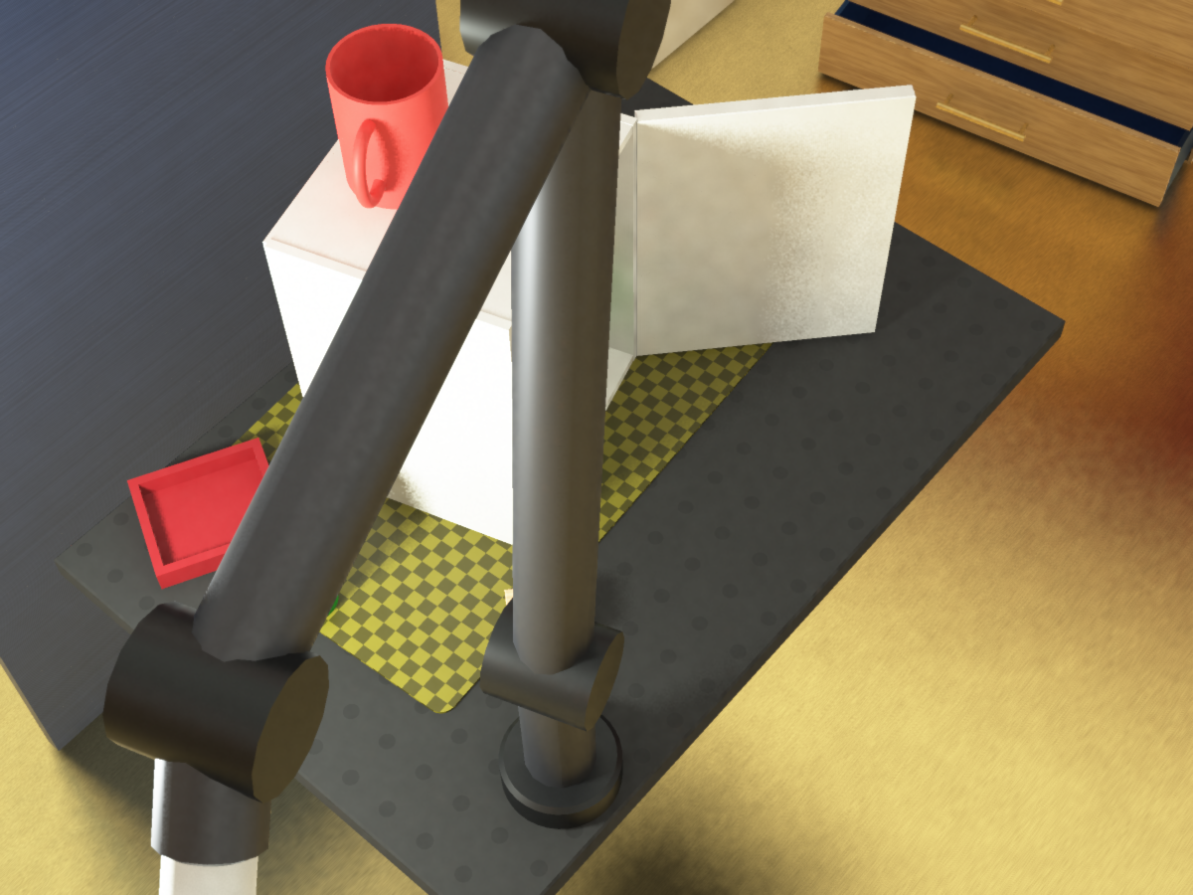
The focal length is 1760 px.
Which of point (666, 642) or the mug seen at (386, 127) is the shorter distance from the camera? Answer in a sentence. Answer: Between the mug seen at (386, 127) and point (666, 642), the nearer to the camera turns out to be the mug seen at (386, 127).
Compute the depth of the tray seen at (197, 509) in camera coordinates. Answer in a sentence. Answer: The tray seen at (197, 509) is at a depth of 5.0 feet.
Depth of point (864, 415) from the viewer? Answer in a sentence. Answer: Measured from the camera, point (864, 415) is 5.1 feet away.
